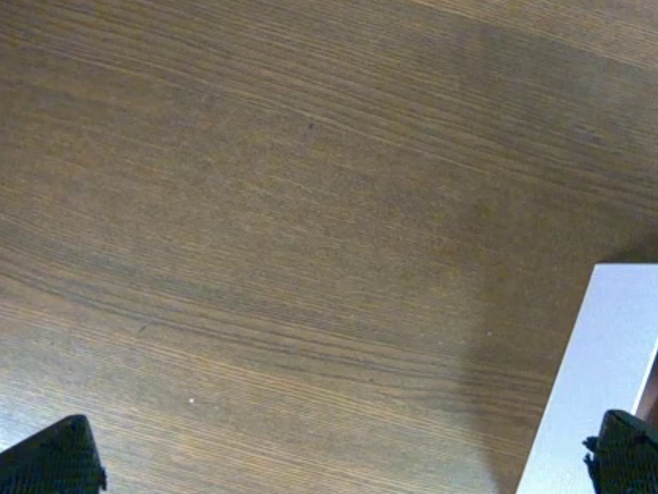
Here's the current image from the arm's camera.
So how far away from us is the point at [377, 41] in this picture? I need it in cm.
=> 36.7 cm
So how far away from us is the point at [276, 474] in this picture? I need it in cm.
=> 35.3 cm
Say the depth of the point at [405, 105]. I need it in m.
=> 0.364 m
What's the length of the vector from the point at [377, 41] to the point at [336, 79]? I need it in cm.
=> 4.0 cm
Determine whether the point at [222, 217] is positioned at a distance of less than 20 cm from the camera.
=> no
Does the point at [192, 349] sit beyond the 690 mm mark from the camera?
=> no
